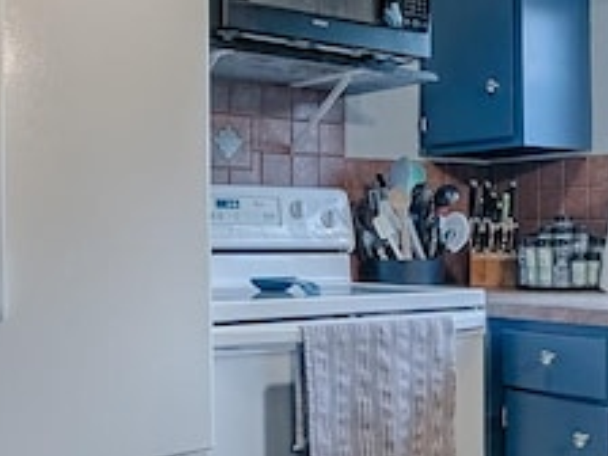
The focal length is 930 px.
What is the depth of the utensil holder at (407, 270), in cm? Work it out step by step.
Opposite edges: (359, 271), (445, 272)
Actual size ≈ 24.2 cm
Size in pixels = sqrt((445 - 359)^2 + (272 - 271)^2) = 86 px
Distance from the camera = focal length * actual size / size in pixels = 930 * 24.2 / 86 = 261.7 cm
